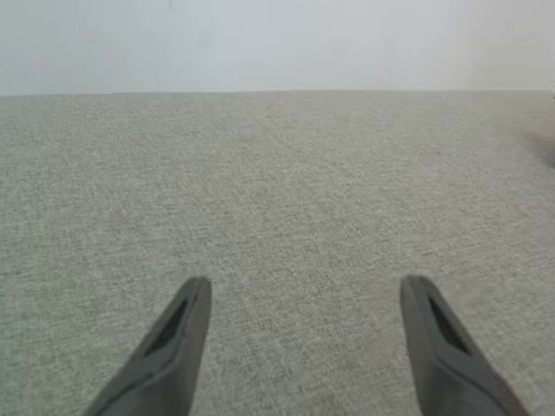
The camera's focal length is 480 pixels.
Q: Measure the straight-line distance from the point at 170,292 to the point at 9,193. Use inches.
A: 3.4in.
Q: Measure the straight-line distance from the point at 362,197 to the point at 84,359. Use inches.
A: 6.0in.
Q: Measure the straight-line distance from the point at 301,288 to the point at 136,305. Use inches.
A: 2.2in.
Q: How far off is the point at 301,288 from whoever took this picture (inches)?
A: 6.7in.
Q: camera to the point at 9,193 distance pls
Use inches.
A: 7.6in.
